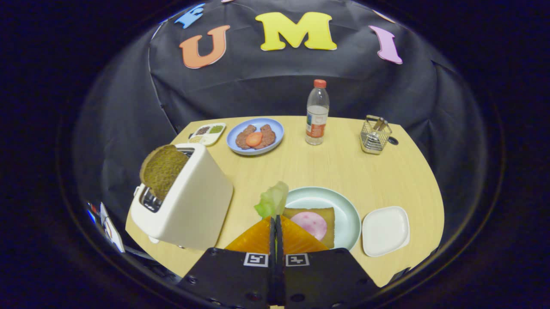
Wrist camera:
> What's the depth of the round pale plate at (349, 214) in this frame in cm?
24.7
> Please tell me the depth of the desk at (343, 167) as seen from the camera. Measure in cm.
37.0
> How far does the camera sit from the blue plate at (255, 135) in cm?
46.9
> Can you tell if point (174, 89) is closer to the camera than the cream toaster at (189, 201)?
No.
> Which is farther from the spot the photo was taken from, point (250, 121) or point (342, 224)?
point (250, 121)
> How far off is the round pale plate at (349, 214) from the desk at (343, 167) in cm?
16.9
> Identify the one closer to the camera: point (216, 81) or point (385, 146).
point (385, 146)
